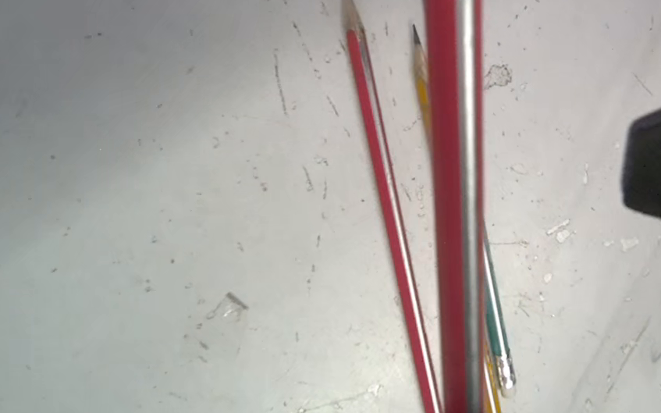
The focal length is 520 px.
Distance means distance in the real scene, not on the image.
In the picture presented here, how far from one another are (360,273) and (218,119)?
0.074m

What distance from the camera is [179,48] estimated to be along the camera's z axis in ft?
0.631

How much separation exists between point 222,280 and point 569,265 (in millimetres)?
141

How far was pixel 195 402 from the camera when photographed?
0.215 metres

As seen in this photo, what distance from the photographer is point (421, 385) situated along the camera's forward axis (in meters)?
0.221

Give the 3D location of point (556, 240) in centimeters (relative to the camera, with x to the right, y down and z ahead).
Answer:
(9.8, 1.5, 21.7)

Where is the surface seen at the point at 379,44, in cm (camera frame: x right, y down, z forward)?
(1.9, -5.7, 19.6)

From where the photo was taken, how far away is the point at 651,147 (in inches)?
2.89

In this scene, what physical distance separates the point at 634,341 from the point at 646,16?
14.3cm

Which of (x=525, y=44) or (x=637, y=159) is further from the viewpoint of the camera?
(x=525, y=44)

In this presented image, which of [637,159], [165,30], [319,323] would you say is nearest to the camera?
[637,159]

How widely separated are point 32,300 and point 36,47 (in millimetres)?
76

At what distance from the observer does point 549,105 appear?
206 millimetres

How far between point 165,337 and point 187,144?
0.064m

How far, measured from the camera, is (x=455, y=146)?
0.065 metres

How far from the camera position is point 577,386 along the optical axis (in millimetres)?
230

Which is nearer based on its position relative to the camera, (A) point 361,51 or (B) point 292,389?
(A) point 361,51

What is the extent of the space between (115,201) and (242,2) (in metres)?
0.075

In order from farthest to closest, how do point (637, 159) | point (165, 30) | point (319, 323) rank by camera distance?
point (319, 323) > point (165, 30) > point (637, 159)

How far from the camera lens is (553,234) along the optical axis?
0.216 meters

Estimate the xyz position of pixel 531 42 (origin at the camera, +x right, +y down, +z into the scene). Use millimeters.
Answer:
(82, -63, 200)

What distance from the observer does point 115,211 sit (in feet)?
0.658
